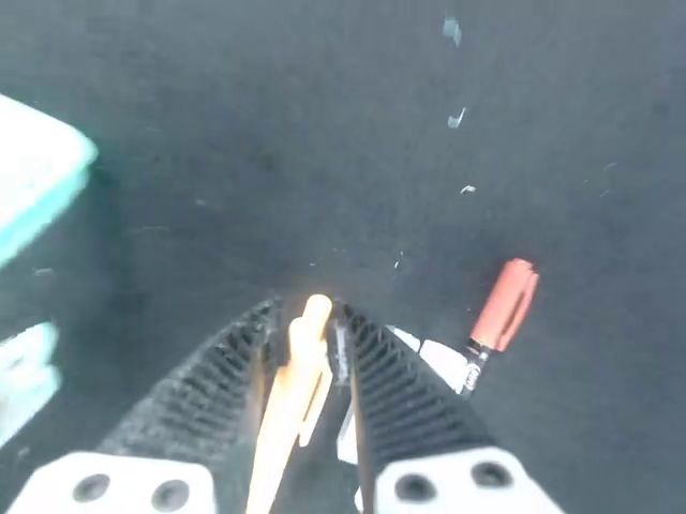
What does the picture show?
A gripper with dark ridged fingers is over a dark surface, with a pale orange pen-like object between its fingers, a marker to the right and blurry pale teal objects on the left.
does pixel [190, 16] sit further than 300 millimeters away from the lens
No.
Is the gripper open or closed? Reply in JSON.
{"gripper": "closed"}
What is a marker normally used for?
A marker is normally used for writing or drawing.
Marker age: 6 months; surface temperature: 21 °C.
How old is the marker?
The marker is 6 months old.
Say the depth of the red-capped marker at pixel [503, 305]. Answer in millimeters. Reply in plain English.
220 millimeters.
